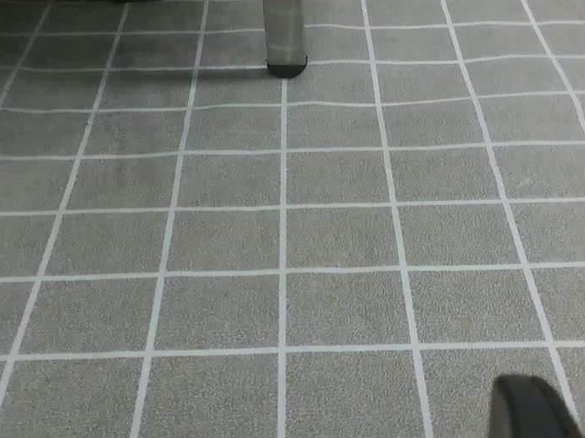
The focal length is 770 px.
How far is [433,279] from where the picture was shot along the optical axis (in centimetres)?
28.8

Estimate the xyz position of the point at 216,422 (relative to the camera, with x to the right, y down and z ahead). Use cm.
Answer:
(-2.4, 6.5, 24.5)

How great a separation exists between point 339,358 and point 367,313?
0.92 inches

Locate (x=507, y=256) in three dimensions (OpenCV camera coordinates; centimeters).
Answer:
(8.3, 1.4, 29.5)

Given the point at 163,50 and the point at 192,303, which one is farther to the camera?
the point at 163,50

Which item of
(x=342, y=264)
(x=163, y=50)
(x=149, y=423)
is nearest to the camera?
(x=149, y=423)

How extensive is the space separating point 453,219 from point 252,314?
0.305 feet

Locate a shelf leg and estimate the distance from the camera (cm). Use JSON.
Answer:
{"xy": [281, 2], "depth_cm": 38.7}

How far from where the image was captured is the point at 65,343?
0.28m

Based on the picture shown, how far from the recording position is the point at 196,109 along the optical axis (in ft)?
1.27

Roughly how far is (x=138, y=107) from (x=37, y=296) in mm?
132

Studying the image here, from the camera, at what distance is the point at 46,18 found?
476 mm

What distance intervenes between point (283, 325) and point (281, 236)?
0.05 meters

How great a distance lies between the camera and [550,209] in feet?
1.03

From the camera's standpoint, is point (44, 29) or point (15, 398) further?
point (44, 29)

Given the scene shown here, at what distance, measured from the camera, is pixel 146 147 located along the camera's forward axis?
366 mm

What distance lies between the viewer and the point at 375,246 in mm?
304

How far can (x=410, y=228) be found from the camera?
31.1 centimetres
